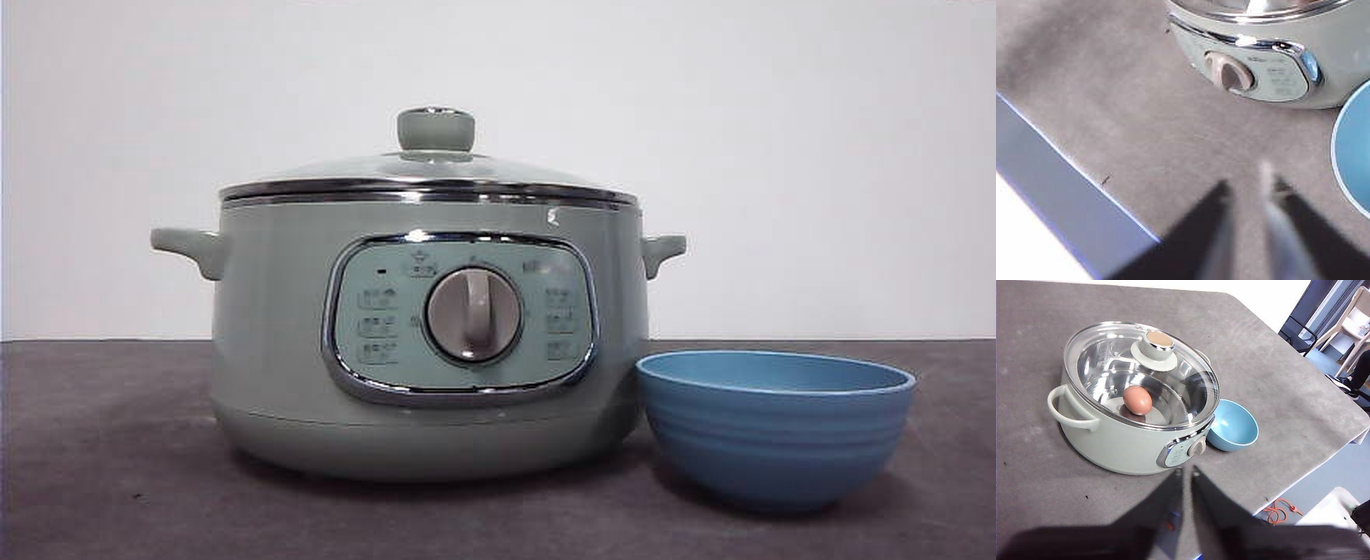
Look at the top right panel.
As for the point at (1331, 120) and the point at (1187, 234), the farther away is the point at (1331, 120).
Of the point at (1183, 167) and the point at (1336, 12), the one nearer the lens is the point at (1336, 12).
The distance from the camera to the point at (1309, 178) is 0.416 metres.
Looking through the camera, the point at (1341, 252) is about 0.093 metres away.
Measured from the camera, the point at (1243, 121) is 0.462 metres away.
